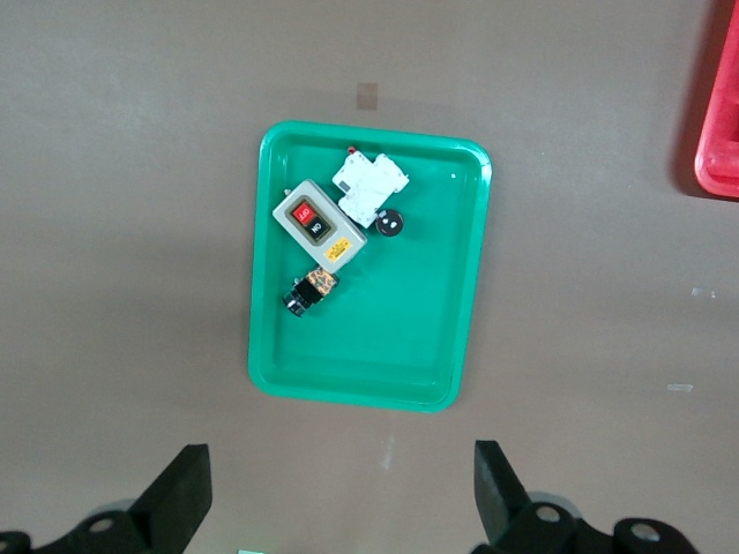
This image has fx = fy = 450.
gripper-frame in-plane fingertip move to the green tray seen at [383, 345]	Right 0.9 in, down 2.2 in.
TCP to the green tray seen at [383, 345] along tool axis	16.0 in.
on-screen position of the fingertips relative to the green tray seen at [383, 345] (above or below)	Below.
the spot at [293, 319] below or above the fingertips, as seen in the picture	Above.
